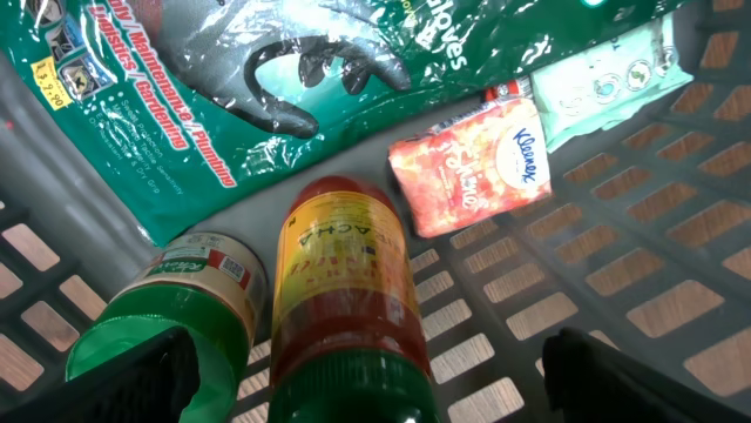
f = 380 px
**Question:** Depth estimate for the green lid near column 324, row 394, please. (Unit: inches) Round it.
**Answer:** 4

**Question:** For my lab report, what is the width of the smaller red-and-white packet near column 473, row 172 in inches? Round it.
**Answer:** 2

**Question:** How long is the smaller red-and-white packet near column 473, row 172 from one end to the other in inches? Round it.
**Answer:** 3

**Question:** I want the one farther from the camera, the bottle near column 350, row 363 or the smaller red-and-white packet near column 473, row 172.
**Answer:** smaller red-and-white packet

